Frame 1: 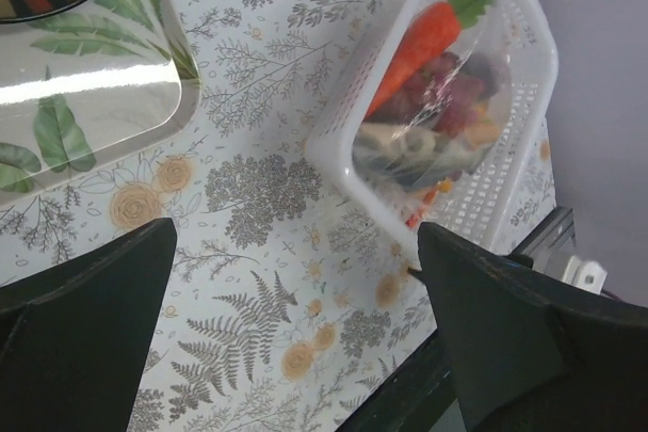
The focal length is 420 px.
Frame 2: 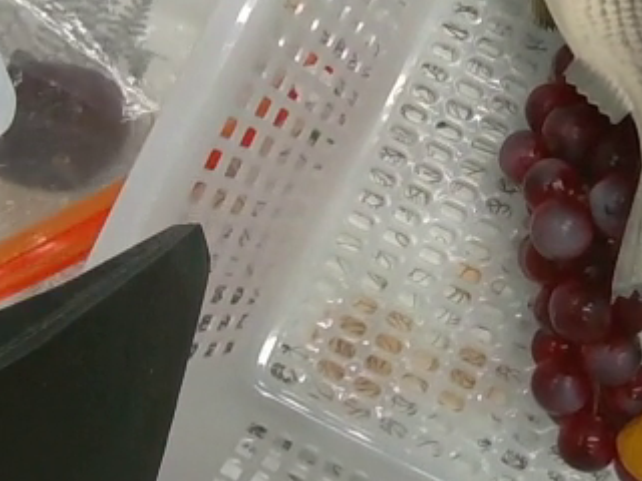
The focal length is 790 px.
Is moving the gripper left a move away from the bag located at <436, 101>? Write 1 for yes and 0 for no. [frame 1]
1
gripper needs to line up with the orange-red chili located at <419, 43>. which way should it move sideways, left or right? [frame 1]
Right
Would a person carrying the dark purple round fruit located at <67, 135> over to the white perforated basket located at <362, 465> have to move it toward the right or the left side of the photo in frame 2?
Right
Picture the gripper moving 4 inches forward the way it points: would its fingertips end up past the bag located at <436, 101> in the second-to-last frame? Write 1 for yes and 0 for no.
0
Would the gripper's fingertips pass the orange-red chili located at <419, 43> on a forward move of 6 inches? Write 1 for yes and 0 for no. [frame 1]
0
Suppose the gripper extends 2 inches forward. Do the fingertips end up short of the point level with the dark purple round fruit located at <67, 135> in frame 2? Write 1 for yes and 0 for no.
1
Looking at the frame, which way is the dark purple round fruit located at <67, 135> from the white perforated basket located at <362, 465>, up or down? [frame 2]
Up
